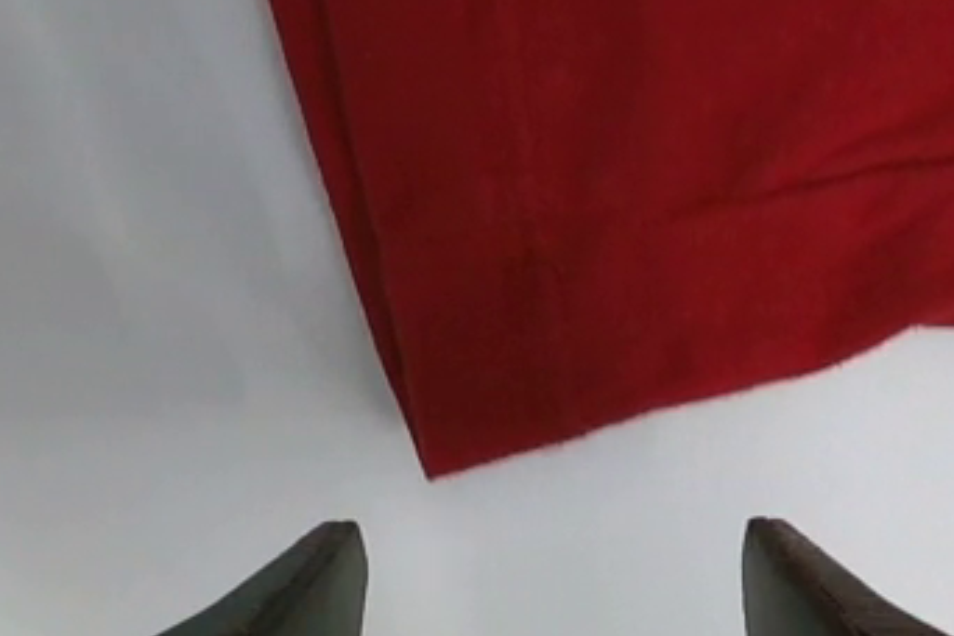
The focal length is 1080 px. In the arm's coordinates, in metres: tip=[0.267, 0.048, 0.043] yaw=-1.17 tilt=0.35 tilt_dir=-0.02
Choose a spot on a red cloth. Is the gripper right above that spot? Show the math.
Red cloth: pixel (723, 65)
Where the gripper would land: (521, 432)
Offset right in the image ≈ 0.029 m
Offset up in the image ≈ 0.055 m
Image right, in the arm's axes = (cos(yaw), sin(yaw)) = (cos(-1.17), sin(-1.17)) = (0.390, -0.921)
Image up, in the arm's axes = (-sin(yaw), cos(yaw)) = (0.921, 0.390)
Move = offset right × image right + offset up × image up = 0.029 × (0.390, -0.921) + 0.055 × (0.921, 0.390) = (0.062, -0.005) m
Target = tip + move = (0.267, 0.048) + (0.062, -0.005) = (0.329, 0.043) m
Distance to move = √(0.062² + (-0.005)²) = 0.062 m
Lined up (within 0.02 m)? 0.062 ≥ 0.02, so no
